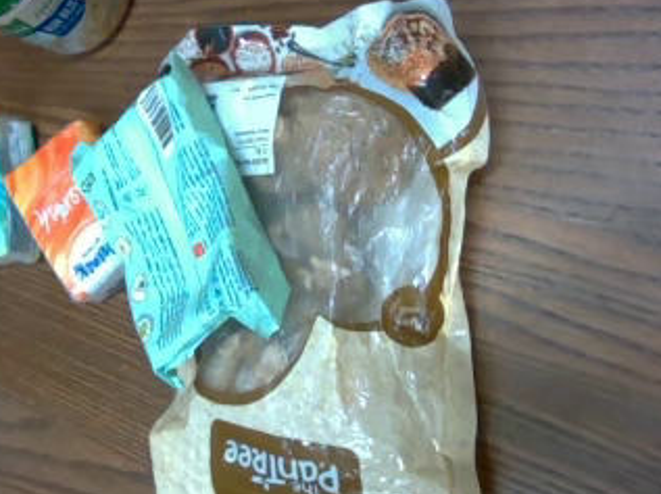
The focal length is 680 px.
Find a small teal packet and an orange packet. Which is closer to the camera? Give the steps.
Small teal packet: pixel (157, 174), depth ≈ 27.8 cm
Orange packet: pixel (40, 186), depth ≈ 32.2 cm
Depths: 27.8 < 32.2
Answer: small teal packet
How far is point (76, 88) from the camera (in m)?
0.348
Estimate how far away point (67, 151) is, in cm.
31.4
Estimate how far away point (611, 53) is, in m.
0.233
